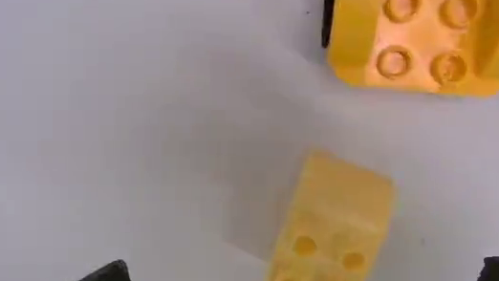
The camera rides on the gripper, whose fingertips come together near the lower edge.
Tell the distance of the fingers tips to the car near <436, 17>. The car near <436, 17> is 8.0 centimetres away.
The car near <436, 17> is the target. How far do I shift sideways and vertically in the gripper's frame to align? Move 3.7 centimetres right and 5.9 centimetres up.
